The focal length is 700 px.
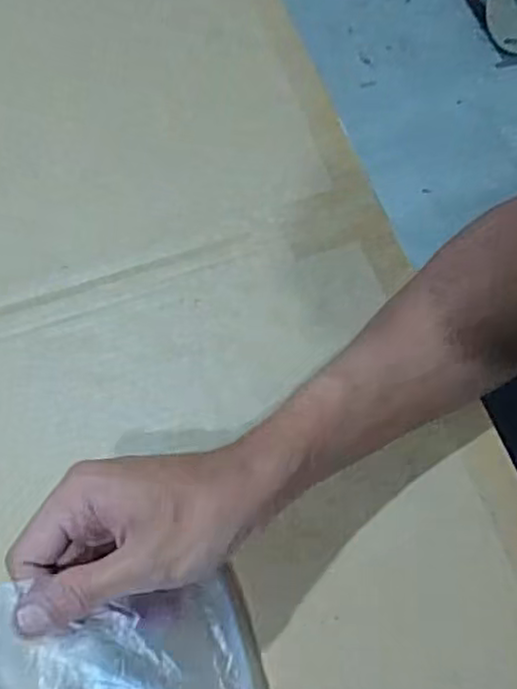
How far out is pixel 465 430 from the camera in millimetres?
398

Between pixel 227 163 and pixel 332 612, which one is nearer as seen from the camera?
pixel 332 612

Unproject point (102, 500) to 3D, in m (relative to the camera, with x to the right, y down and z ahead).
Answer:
(-0.070, 0.071, 0.307)

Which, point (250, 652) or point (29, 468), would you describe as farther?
point (29, 468)

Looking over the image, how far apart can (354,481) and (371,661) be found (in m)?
0.094

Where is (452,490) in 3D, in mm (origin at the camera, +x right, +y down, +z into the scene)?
(108, 83, 384)

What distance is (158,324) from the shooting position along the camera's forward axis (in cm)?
45.3

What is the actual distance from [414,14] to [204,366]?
57.49 inches

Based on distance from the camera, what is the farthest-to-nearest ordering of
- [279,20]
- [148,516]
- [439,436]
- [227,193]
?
[279,20] → [227,193] → [439,436] → [148,516]

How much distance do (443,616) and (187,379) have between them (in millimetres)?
200

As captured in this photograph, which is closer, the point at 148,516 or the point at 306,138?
the point at 148,516

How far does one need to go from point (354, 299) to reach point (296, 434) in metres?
0.139

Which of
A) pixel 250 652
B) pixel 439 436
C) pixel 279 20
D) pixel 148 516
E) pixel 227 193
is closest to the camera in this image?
pixel 148 516

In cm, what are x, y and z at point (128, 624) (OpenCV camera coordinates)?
(-5.9, 12.7, 30.6)

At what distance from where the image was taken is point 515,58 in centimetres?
152.5

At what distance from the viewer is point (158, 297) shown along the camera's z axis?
1.513 ft

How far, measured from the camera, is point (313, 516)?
0.383 m

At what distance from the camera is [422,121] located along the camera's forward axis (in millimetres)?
1469

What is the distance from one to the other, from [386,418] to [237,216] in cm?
19.4

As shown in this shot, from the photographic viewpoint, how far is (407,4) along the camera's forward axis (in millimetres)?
1642

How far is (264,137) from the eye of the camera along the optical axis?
1.667ft

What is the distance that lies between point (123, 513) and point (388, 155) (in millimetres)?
1241

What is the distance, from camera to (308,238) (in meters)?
0.469
